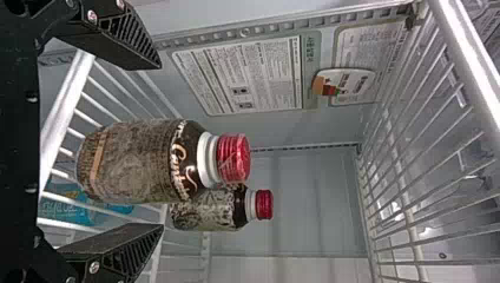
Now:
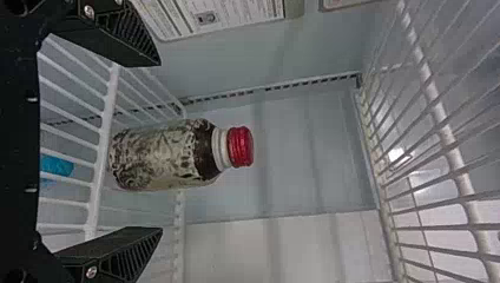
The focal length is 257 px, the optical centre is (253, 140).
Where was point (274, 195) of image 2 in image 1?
[284, 237]
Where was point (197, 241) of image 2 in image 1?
[218, 270]
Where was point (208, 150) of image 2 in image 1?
[242, 207]
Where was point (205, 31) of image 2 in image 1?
[243, 112]
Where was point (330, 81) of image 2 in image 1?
[335, 147]
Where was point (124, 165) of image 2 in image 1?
[181, 212]
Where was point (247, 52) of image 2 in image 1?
[271, 125]
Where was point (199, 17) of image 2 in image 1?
[240, 104]
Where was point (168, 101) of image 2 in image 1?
hidden
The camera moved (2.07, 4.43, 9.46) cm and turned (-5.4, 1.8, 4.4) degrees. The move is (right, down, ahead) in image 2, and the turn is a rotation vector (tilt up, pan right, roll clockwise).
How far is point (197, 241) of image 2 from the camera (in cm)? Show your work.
Same point in image 1: (218, 270)
Lens distortion: small
Corrected for the turn = (218, 270) rotated by (5.4, -1.8, -4.4) degrees = (220, 244)
Parallax in x = 220 - 197 = 23 px
Pixels from centre = 220 - 253 = -33 px
Depth = (focal length * move right - pixels from centre * move ahead) / parallax = (257 * 2.07 - (-33) * 9.46) / 23 = (531.99 - (-312.18)) / 23 = 844.17 / 23 = 36.7 cm
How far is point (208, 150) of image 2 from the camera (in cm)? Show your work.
Same point in image 1: (242, 207)
Lens distortion: small
Corrected for the turn = (242, 207) rotated by (5.4, -1.8, -4.4) degrees = (238, 183)
Parallax in y = 183 - 150 = 33 px
Pixels from centre = 183 - 140 = 43 px
Depth = (focal length * move down - pixels from centre * move ahead) / parallax = (257 * 4.43 - 43 * 9.46) / 33 = (1138.51 - 406.78) / 33 = 731.73 / 33 = 22.2 cm
